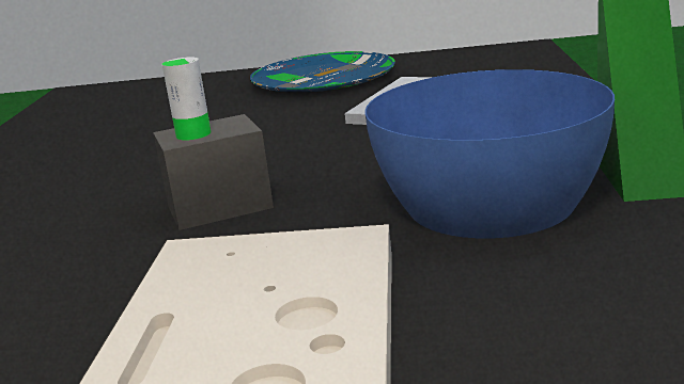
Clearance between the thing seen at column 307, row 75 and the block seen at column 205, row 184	11.3 inches
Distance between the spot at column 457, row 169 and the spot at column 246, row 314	6.8 inches
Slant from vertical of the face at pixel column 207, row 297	90 deg
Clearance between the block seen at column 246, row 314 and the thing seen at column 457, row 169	1.2 inches
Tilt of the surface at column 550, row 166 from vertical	12 deg
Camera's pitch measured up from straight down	68 deg
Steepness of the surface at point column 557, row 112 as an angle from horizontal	76 deg
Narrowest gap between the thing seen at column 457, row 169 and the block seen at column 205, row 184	3.5 inches
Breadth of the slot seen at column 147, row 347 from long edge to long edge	0.5 inches
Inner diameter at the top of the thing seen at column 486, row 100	7.1 inches
